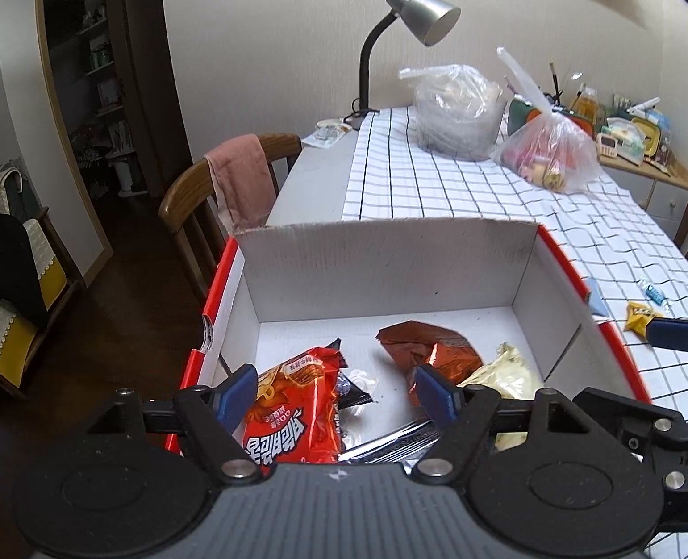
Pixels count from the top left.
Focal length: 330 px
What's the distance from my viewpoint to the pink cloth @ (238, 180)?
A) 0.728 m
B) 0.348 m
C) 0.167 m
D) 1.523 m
A
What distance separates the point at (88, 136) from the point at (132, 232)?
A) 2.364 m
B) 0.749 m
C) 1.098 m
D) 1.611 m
D
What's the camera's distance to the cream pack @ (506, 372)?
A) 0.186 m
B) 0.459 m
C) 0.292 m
A
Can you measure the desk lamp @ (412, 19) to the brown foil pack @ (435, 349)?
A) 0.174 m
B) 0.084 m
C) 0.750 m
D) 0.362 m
C
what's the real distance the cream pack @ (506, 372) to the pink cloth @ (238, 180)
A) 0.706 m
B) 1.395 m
A
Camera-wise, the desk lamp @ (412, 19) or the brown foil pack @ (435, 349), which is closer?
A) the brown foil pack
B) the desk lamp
A
